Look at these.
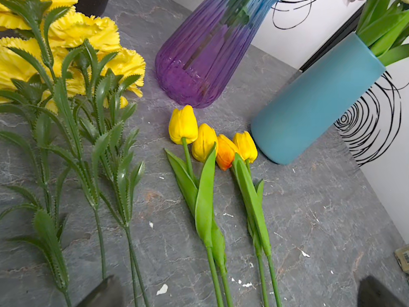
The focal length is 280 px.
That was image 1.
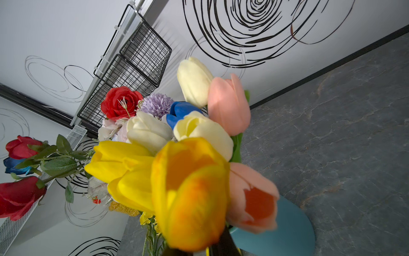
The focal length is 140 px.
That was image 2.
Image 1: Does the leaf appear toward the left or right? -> Left
